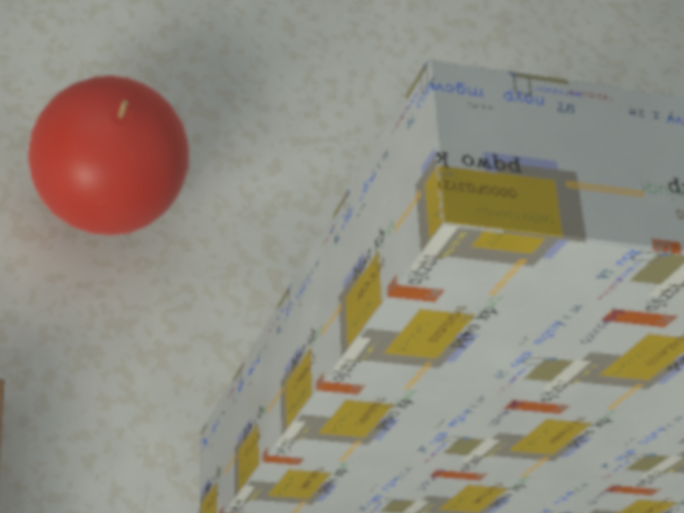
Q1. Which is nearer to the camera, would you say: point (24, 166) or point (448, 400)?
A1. Point (448, 400)

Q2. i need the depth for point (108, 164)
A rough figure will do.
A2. 590 millimeters

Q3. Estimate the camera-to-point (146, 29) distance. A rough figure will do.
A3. 708 millimeters

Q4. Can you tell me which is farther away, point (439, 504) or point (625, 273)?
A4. Point (439, 504)

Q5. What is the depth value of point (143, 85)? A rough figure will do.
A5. 617 millimeters

